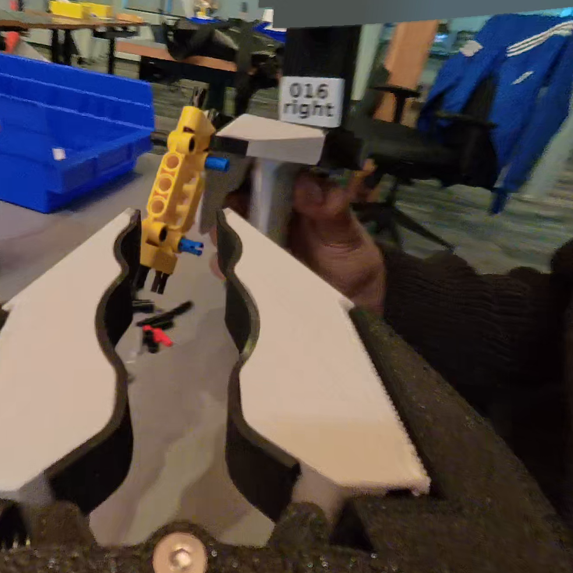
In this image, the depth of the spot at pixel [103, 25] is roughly 3.5 meters.
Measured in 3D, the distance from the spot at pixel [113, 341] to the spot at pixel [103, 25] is 4.3 meters.
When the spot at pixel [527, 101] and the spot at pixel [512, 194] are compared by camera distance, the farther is the spot at pixel [512, 194].
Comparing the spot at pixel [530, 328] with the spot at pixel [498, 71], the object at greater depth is the spot at pixel [498, 71].
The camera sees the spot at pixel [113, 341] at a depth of 0.1 meters.
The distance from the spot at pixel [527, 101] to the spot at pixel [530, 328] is 1.9 meters.
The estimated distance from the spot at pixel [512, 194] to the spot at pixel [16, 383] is 4.3 meters.
